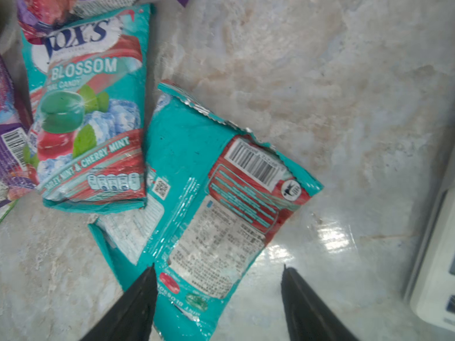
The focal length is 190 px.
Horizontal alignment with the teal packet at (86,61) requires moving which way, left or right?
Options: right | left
left

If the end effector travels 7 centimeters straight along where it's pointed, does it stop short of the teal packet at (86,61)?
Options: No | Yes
Yes

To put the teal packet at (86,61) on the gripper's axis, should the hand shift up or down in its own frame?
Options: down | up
up

